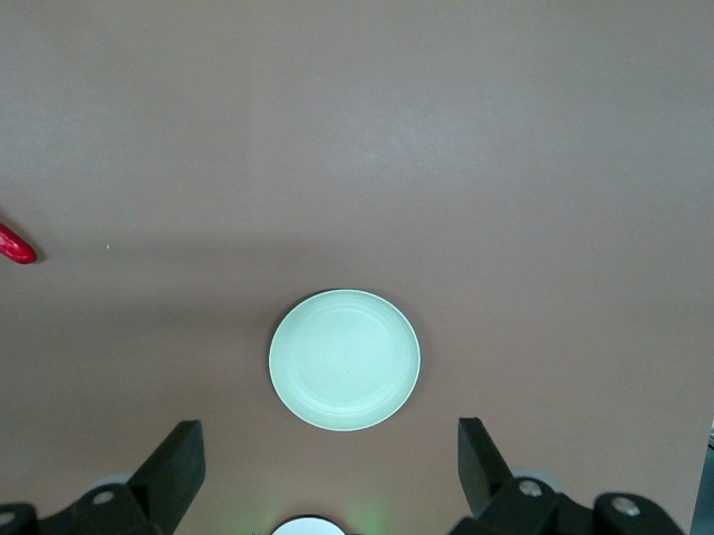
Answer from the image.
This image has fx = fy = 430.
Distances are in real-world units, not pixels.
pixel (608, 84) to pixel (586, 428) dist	53.6 cm
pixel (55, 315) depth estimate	63.4 cm
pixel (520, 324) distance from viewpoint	66.7 cm
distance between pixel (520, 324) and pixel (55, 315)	70.1 cm
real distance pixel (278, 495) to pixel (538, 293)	53.2 cm
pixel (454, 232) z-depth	63.3 cm
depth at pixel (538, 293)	65.7 cm
